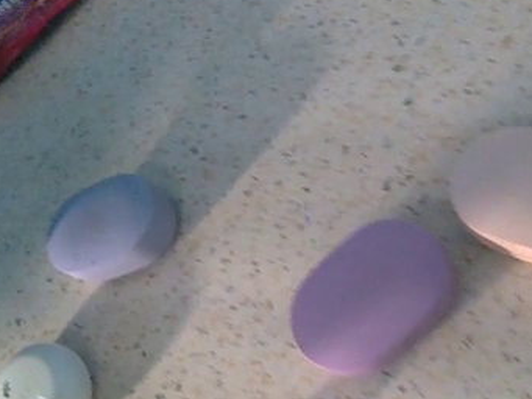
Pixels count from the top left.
For the round white case at pixel (x=41, y=393) versus the lilac case at pixel (x=113, y=226) in the camera frame, the vertical direction is down.
Which way the round white case at pixel (x=41, y=393) moves to reach the purple case at pixel (x=373, y=293), left or right in the image: right.
To reach the lilac case at pixel (x=113, y=226), the purple case at pixel (x=373, y=293) would have to move horizontally in the image, toward the left.
The vertical direction in the picture that takes the purple case at pixel (x=373, y=293) to the lilac case at pixel (x=113, y=226) is up.
